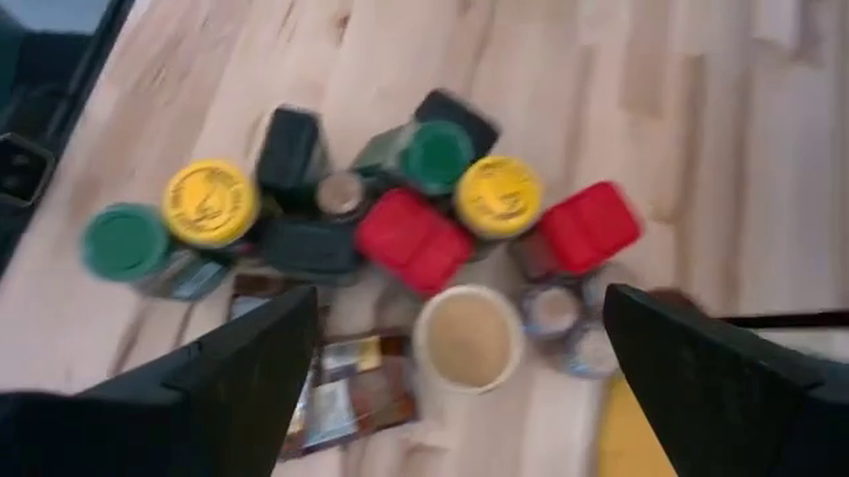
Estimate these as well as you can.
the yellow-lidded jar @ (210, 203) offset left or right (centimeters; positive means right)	-13.0
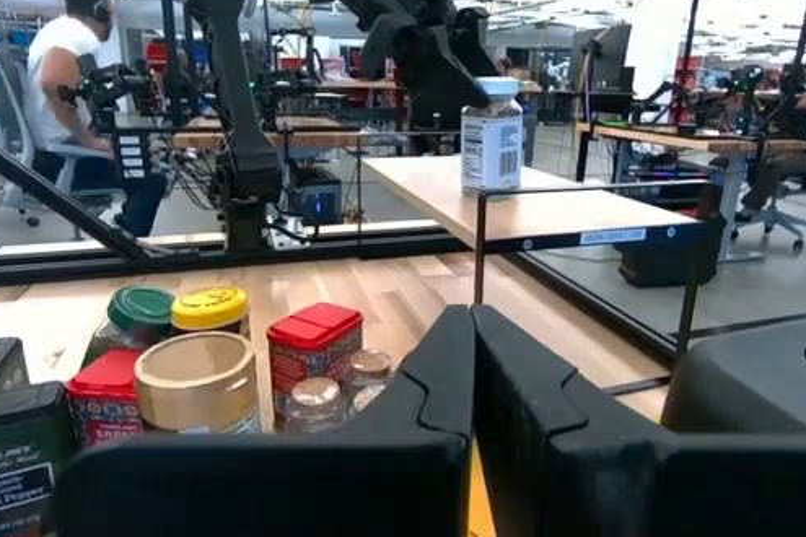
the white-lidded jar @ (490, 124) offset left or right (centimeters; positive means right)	5.4
